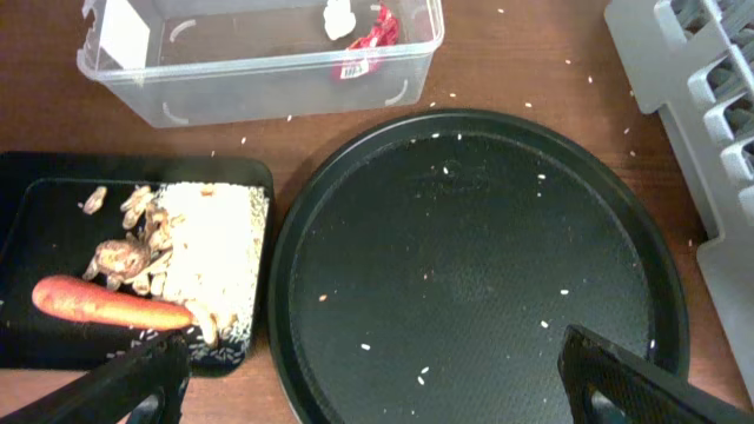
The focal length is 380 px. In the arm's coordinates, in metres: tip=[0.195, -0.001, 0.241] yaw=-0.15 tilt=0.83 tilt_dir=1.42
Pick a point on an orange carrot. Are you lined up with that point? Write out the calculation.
Orange carrot: at (66, 298)
Where the gripper would land if it went straight down: (374, 359)
Offset right in the picture ≈ -0.254 m
Offset up in the picture ≈ 0.042 m
Picture right, in the arm's axes = (cos(yaw), sin(yaw)) = (cos(-0.15), sin(-0.15)) = (0.989, -0.149)
Picture up, in the arm's axes = (-sin(yaw), cos(yaw)) = (0.149, 0.989)
Move = offset right * picture right + offset up * picture up = -0.254 * (0.989, -0.149) + 0.042 * (0.149, 0.989) = (-0.245, 0.079) m
Target = tip + move = (0.195, -0.001) + (-0.245, 0.079) = (-0.050, 0.078) m
Length of the move = sqrt((-0.245)^2 + 0.079^2) = 0.257 m
Lined up (within 0.02 m)? 0.257 >= 0.02, so no
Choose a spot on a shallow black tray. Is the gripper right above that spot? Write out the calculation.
Shallow black tray: at (441, 253)
Where the gripper would land if it went straight down: (374, 359)
Offset right in the picture ≈ 0.062 m
Offset up in the picture ≈ 0.094 m
Picture right, in the arm's axes = (cos(yaw), sin(yaw)) = (cos(-0.15), sin(-0.15)) = (0.989, -0.149)
Picture up, in the arm's axes = (-sin(yaw), cos(yaw)) = (0.149, 0.989)
Move = offset right * picture right + offset up * picture up = 0.062 * (0.989, -0.149) + 0.094 * (0.149, 0.989) = (0.075, 0.084) m
Target = tip + move = (0.195, -0.001) + (0.075, 0.084) = (0.270, 0.083) m
Length of the move = sqrt(0.075^2 + 0.084^2) = 0.113 m
Lined up (within 0.02 m)? 0.113 >= 0.02, so no
